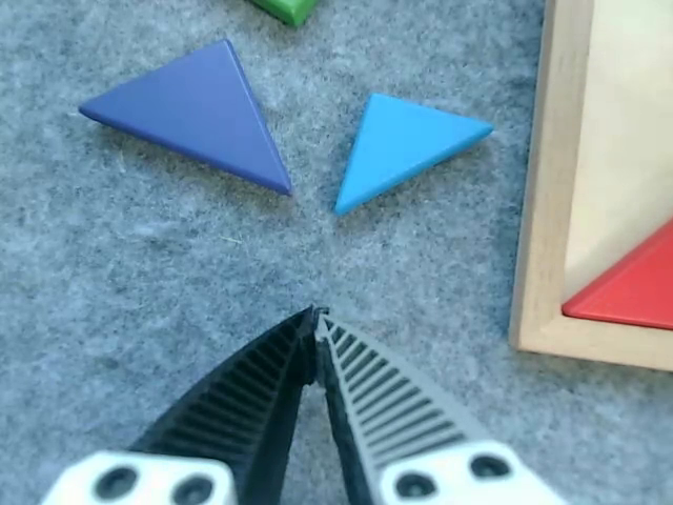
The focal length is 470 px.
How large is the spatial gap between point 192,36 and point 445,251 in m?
0.10

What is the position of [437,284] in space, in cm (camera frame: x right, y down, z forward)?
(2.8, 0.9, 13.1)

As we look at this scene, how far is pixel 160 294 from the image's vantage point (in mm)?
137

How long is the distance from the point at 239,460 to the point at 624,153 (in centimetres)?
12.2

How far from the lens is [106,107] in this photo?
0.13 meters

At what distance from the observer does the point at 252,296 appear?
135 millimetres

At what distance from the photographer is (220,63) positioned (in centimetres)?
13.1

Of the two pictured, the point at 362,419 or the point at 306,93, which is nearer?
the point at 362,419

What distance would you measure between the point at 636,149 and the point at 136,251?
5.57 inches

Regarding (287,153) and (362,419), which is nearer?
(362,419)

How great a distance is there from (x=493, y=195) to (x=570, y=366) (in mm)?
50

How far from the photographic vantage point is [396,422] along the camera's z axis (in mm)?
84

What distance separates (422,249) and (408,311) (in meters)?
0.02

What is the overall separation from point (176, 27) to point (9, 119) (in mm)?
58

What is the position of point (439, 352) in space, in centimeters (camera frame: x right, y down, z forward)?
(2.8, 2.7, 13.0)

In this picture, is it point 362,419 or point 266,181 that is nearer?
point 362,419

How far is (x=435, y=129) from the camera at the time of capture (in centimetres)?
12.5

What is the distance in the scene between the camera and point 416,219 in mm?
133

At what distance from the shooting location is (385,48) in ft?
0.45

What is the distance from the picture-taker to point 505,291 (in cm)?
13.0

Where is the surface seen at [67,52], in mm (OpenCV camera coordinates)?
(-82, -61, 145)
